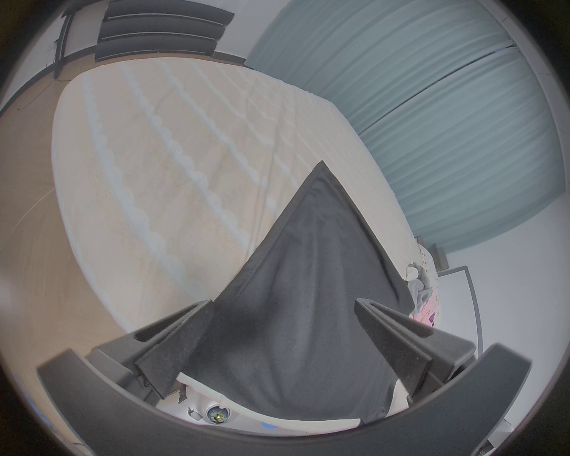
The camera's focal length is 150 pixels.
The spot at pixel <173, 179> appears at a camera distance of 14.1 centimeters.
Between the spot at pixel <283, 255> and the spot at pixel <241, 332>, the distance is 10.5 centimeters.
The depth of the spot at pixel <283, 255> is 19.9 centimeters.
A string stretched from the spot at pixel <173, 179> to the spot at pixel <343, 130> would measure 93.6 centimeters.
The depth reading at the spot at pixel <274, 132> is 29.0 centimeters.
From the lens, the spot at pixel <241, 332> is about 13.1 centimeters away.
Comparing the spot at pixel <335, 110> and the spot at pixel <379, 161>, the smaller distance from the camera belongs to the spot at pixel <335, 110>.
